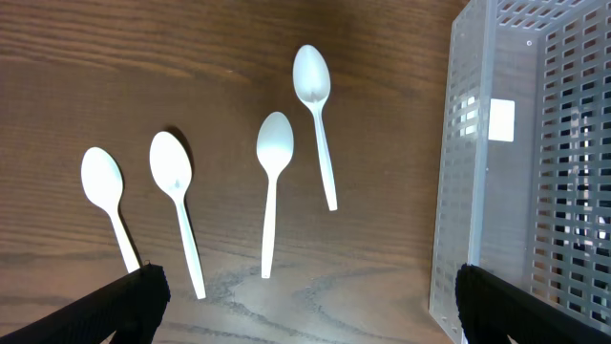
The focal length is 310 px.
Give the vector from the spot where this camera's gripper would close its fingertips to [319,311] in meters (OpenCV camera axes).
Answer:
(0.013, 0.108, 0.221)

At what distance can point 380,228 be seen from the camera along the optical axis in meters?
0.324

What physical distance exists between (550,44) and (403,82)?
163mm

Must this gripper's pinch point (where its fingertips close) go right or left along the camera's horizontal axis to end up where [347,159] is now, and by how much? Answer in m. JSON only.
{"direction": "right", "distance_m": 0.042}

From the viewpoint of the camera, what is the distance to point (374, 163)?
327 mm

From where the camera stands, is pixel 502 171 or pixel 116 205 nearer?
pixel 116 205

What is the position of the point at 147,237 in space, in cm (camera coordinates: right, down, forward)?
(-16.1, 6.5, 30.9)

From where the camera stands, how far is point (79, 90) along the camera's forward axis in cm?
31.1

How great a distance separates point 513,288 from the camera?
75mm

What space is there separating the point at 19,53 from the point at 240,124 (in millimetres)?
231

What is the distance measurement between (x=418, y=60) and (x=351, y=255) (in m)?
0.220

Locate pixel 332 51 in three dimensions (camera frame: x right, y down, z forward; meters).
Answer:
(0.027, -0.129, 0.329)

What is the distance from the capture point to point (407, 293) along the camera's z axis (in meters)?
0.323

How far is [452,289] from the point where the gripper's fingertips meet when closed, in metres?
0.234

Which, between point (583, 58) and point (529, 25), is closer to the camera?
point (583, 58)

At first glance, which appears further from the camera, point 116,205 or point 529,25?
point 529,25

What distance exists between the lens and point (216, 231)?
314mm

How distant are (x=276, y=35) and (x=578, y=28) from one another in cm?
29.8

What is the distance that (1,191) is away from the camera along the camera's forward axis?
11.90 inches

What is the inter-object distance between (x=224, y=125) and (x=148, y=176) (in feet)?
0.302

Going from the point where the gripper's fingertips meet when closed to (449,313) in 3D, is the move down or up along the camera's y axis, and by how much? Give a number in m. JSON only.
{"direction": "down", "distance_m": 0.096}

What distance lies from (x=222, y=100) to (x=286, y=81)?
0.069m

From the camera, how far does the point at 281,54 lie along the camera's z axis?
32.5cm

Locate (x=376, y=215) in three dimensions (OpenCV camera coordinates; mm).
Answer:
(72, 45, 324)

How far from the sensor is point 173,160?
1.003 feet
